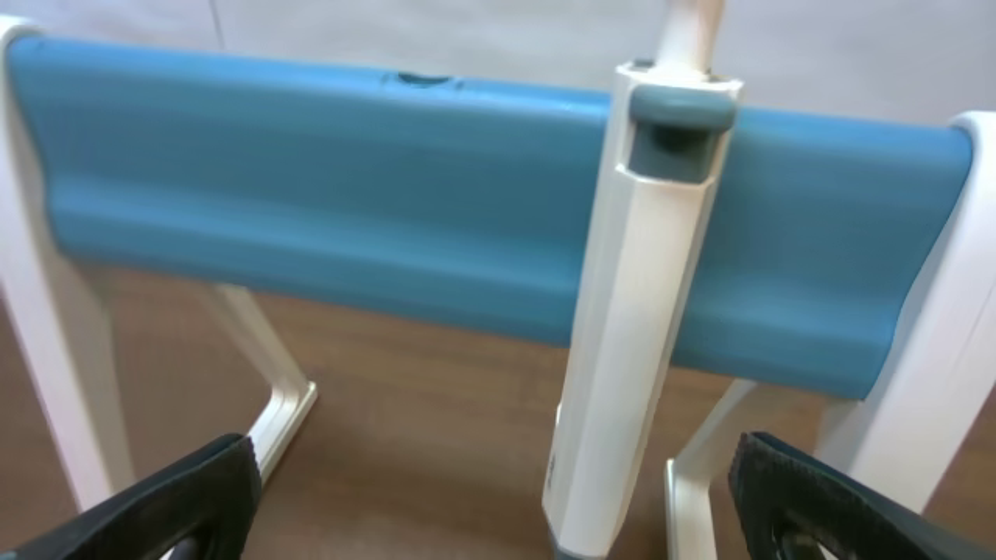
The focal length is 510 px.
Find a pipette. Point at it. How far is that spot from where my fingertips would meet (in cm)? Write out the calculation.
Where the fingertips would meet: pixel (496, 439), depth: about 9.9 cm
Pipette: pixel (638, 296), depth: about 11.6 cm
Forward = object depth - fingertip depth = 11.6 - 9.9 = 1.7 cm
Right of the fingertips: about 3.2 cm
Down from the fingertips: about -2.7 cm
Total distance = sqrt(forward^2 + right^2 + down^2) = sqrt(1.7^2 + 3.2^2 + (-2.7)^2) = 4.5 cm
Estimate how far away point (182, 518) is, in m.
0.077
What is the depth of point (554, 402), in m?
0.405
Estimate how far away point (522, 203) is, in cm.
14.5
